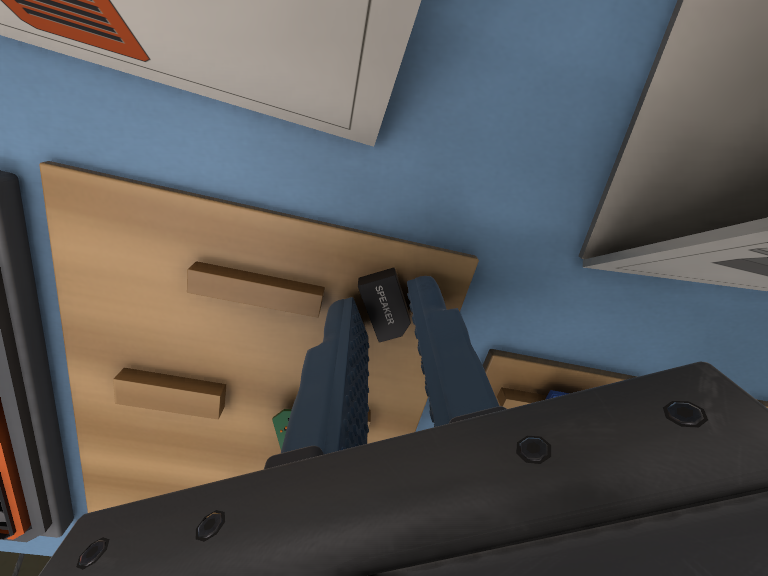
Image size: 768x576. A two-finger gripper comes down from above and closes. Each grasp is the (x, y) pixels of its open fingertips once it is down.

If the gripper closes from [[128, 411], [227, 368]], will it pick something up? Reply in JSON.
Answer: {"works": false, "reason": "slips"}

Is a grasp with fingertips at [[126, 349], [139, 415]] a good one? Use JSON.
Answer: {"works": true}

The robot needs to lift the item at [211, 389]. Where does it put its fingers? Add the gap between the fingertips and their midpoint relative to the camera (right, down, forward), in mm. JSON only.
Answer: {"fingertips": [[174, 356], [174, 420]], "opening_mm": 37, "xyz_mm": [-94, 46, 173]}

